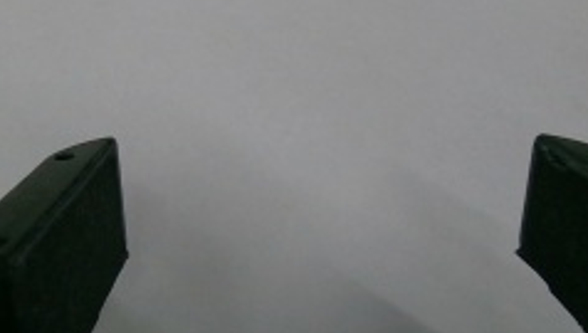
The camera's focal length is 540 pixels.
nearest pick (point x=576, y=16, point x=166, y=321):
point x=166, y=321
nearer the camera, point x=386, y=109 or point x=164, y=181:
point x=164, y=181
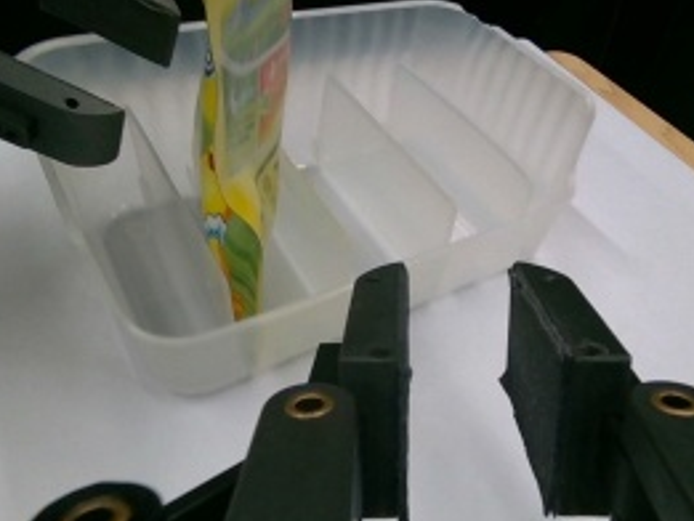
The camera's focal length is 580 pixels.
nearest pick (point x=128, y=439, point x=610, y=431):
point x=610, y=431
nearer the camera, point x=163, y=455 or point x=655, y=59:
point x=163, y=455
